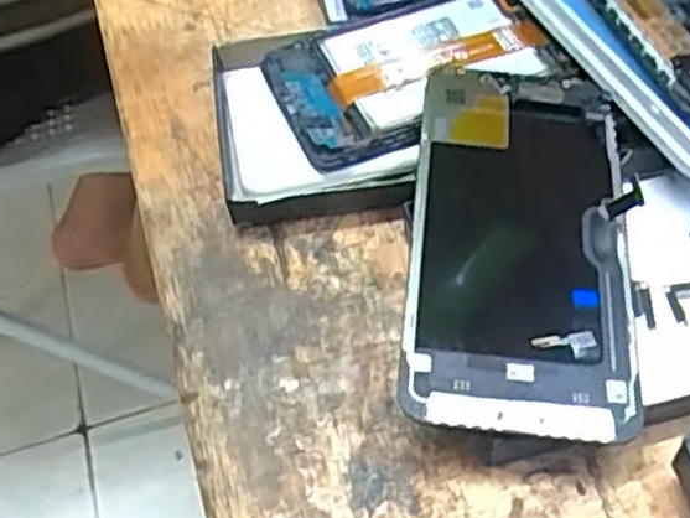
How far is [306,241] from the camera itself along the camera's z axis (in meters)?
0.352

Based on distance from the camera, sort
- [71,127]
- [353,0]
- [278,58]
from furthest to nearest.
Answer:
[71,127] → [353,0] → [278,58]

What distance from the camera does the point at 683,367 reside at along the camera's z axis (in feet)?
0.988

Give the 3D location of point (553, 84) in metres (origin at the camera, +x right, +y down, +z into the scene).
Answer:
(0.081, -0.068, 0.356)

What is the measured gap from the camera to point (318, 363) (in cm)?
32.0

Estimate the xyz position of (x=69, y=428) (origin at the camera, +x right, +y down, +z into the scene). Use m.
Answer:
(-0.321, 0.197, 1.098)

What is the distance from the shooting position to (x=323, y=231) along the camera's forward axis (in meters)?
0.353

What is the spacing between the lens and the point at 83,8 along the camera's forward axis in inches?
26.83

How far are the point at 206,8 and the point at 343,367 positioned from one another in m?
0.203

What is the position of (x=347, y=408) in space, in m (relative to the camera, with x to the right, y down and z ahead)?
(0.001, 0.050, 0.309)

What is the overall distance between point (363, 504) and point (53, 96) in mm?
578

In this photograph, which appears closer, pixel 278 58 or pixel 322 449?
pixel 322 449

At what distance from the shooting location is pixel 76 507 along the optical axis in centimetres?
104.6

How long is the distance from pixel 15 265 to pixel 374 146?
3.057 ft

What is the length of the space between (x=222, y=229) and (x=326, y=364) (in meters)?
0.074

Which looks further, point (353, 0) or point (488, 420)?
point (353, 0)

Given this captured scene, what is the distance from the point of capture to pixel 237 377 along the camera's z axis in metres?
0.318

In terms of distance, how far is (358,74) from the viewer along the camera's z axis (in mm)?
371

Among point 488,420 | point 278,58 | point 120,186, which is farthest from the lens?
point 120,186

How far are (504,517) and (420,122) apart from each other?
0.488 feet

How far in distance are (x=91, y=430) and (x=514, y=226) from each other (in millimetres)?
675

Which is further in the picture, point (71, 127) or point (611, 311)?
point (71, 127)

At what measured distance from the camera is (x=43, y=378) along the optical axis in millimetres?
1125
